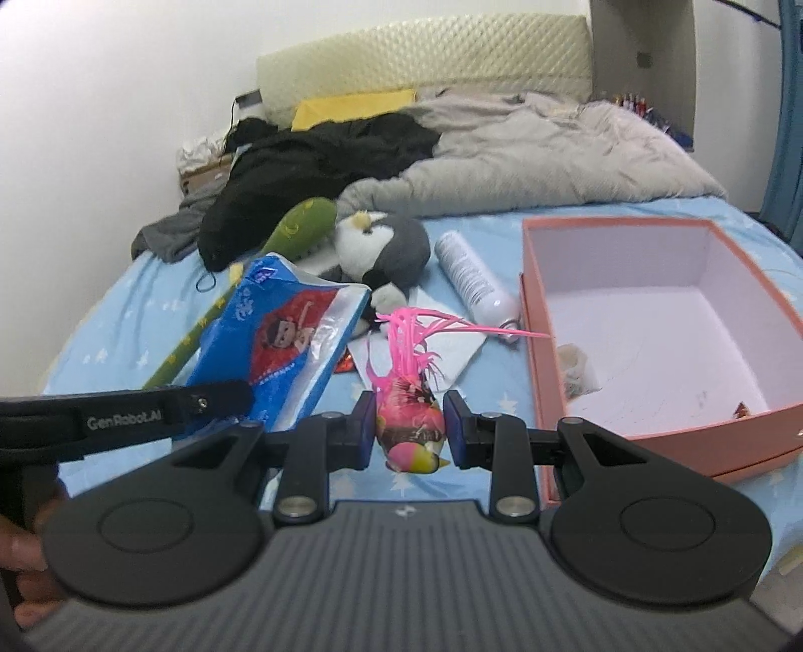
Does the white bottle seen at [492, 306] measure less than 0.09 m from side to side? (yes/no)
Yes
camera to the pink box seen at [684, 331] distance pls
Answer in meters. No need to be exact.
0.40
What's the distance to the grey penguin plush seen at [383, 252] from the camera position (meters)? No need to be exact.
0.51
How far off is the white bottle seen at [492, 306] from whoever took this picture (meters)? No need to be exact.
0.45
Depth of the pink feathered toy bird seen at [411, 431] from the viewer (meters)? No need to be exact.
0.13
